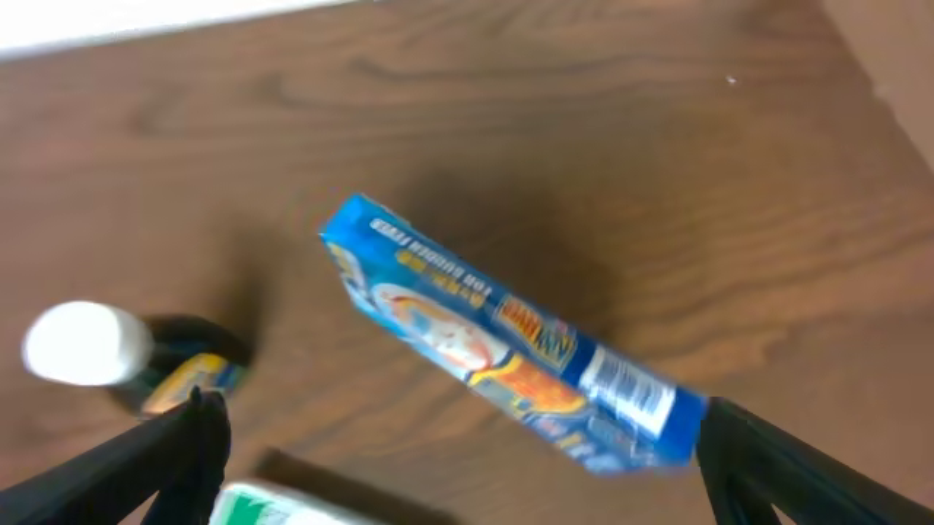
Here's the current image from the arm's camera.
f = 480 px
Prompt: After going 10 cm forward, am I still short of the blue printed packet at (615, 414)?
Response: No.

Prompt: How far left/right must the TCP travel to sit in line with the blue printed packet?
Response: Right 5.6 cm.

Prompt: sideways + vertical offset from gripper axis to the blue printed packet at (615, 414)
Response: Right 5.6 cm / down 5.4 cm.

